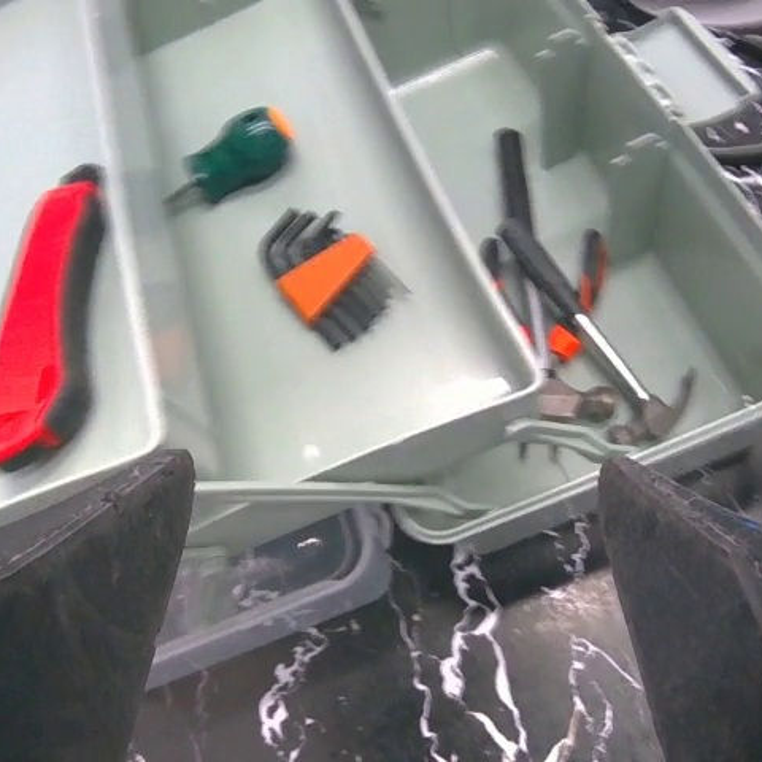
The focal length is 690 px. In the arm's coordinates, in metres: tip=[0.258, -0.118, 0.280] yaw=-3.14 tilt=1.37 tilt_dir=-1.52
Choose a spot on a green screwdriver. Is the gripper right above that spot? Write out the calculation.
Green screwdriver: pixel (245, 157)
Where the gripper would land: (507, 638)
Offset right in the image ≈ -0.115 m
Offset up in the image ≈ 0.237 m
Image right, in the arm's axes = (cos(yaw), sin(yaw)) = (cos(-3.14), sin(-3.14)) = (-1.000, -0.002)
Image up, in the arm's axes = (-sin(yaw), cos(yaw)) = (0.002, -1.000)
Move = offset right · image right + offset up · image up = -0.115 · (-1.000, -0.002) + 0.237 · (0.002, -1.000) = (0.115, -0.237) m
Target = tip + move = (0.258, -0.118) + (0.115, -0.237) = (0.373, -0.355) m
Distance to move = √(0.115² + (-0.237)²) = 0.263 m
Lined up (within 0.02 m)? 0.263 ≥ 0.02, so no
